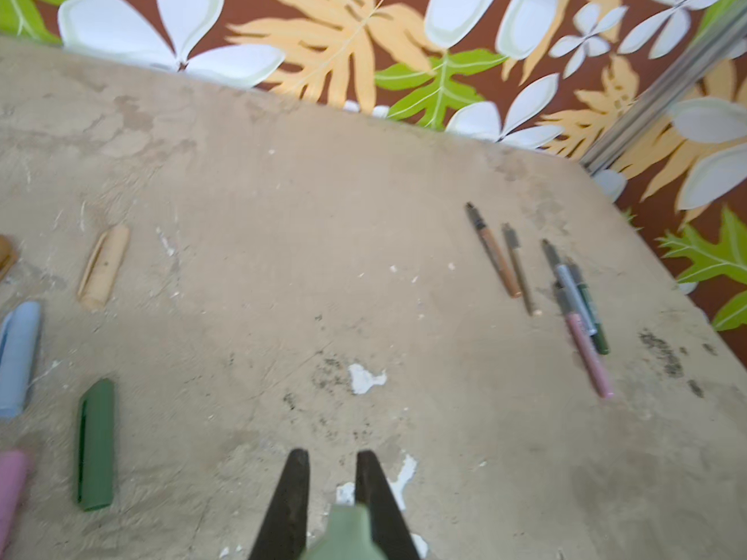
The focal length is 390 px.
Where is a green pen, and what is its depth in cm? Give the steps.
Location: (583, 287)
Opposite edges: (574, 263), (604, 354)
Size in pixels = √((604 - 574)² + (354 - 263)²) = 96 px
Actual size ≈ 11.1 cm
Depth = focal length × actual size / size in pixels = 390 × 11.1 / 96 = 45.1 cm
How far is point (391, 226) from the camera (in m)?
0.390
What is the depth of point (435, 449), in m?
0.269
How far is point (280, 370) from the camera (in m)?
0.261
